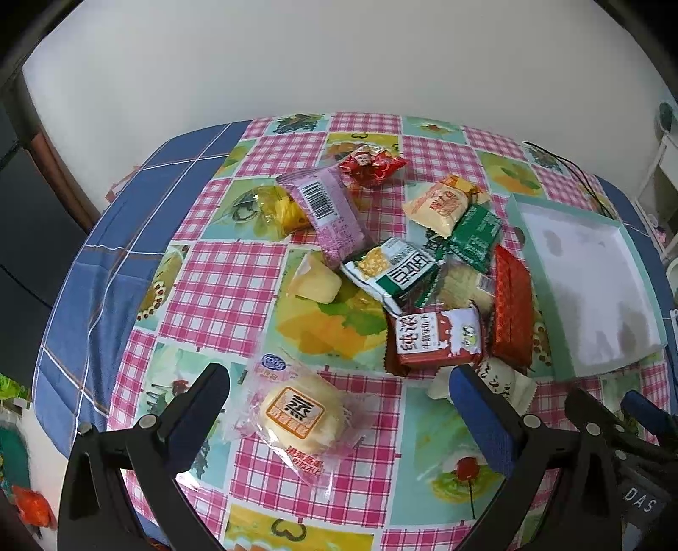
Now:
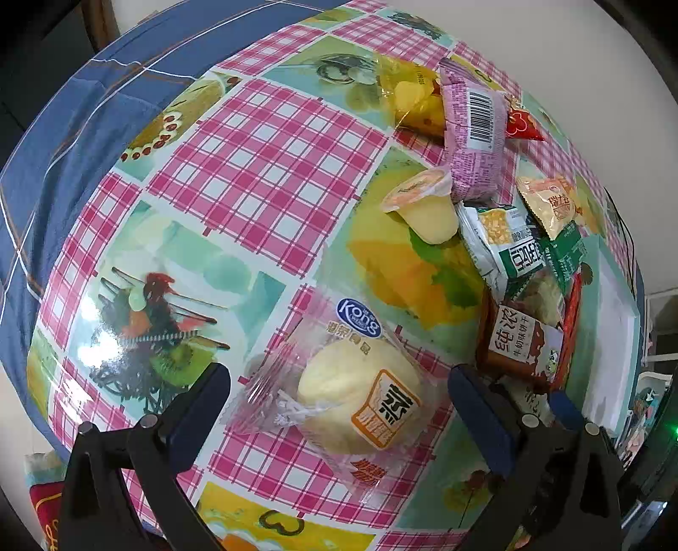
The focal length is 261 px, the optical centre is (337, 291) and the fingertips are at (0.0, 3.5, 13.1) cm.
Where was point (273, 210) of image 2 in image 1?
[229, 325]
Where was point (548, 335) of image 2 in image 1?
[454, 317]
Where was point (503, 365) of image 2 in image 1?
[420, 361]
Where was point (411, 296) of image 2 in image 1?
[333, 342]
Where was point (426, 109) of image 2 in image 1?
[296, 212]
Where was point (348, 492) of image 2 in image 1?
[330, 496]
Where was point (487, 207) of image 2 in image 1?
[365, 253]
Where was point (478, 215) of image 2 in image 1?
[355, 264]
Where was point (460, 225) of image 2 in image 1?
[347, 279]
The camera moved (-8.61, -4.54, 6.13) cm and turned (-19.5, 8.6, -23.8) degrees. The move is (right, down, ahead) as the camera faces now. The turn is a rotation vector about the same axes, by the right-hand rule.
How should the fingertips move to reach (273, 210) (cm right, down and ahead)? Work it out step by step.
Same point in image 1: (229, 325)
Lens distortion: too large to triangulate
Estimated depth ≈ 14.3 cm
Right of the camera ≈ -3.7 cm
Down from the camera ≈ -4.7 cm
Offset = (right, down, depth) − fingertips = (-3.7, -4.7, 14.3) − (0.0, 3.5, 13.1) = (-3.7, -8.2, 1.2) cm
Between the fingers? no
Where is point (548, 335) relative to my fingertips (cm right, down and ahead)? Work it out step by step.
Same point in image 1: (454, 317)
Lens distortion: too large to triangulate
Estimated depth ≈ 13.3 cm
Right of the camera ≈ 14.5 cm
Down from the camera ≈ 3.0 cm
Offset = (right, down, depth) − fingertips = (14.5, 3.0, 13.3) − (0.0, 3.5, 13.1) = (14.5, -0.5, 0.2) cm
Between the fingers? no
